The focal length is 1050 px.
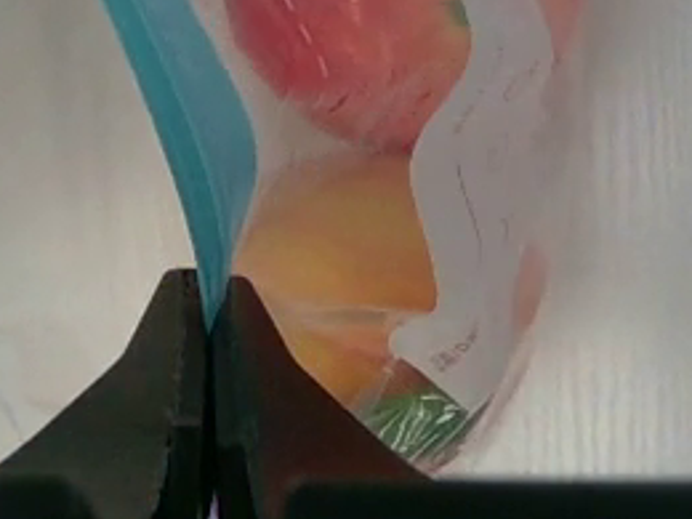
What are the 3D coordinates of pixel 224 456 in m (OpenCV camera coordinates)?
(-0.010, 0.016, 0.087)

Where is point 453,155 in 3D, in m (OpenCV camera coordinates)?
(0.027, -0.027, 0.275)

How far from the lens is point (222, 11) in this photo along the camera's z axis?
0.291 m

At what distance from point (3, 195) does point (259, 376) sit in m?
0.247

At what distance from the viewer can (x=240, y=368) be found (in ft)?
0.352

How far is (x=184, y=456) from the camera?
88 mm

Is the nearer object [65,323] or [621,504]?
[621,504]

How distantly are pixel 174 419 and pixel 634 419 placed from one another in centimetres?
23.7

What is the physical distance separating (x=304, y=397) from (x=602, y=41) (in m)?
0.214

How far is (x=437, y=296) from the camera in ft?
0.896

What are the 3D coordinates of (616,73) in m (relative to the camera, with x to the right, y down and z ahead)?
(0.072, -0.051, 0.289)

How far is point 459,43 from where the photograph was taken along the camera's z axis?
10.70 inches

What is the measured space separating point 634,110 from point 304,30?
92 mm

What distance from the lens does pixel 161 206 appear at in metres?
0.319

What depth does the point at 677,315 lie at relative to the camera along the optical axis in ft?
0.984

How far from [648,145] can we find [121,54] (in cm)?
15.4

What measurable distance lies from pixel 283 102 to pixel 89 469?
0.676ft

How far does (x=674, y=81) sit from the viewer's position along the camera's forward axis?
0.287 metres

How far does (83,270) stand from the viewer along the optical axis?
0.328m

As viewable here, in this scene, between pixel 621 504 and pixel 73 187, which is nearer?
pixel 621 504
